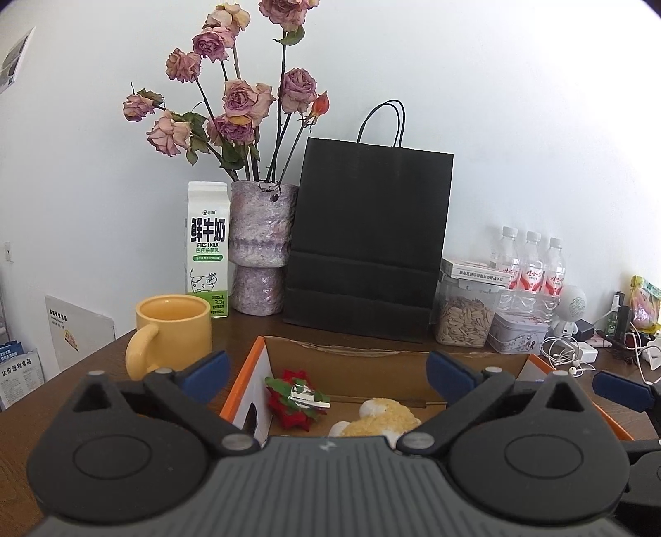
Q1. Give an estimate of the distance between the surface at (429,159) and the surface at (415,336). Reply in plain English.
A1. I get 11.8 in.

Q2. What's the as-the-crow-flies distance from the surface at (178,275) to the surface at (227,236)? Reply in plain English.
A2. It comes to 10.7 in.

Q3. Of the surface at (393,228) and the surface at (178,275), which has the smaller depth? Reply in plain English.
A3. The surface at (393,228) is closest.

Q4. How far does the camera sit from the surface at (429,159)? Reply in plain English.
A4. The surface at (429,159) sits about 18.2 in away.

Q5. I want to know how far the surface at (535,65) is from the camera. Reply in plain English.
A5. Depth: 18.7 in.

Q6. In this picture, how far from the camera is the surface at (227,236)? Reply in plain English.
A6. Depth: 19.5 in.

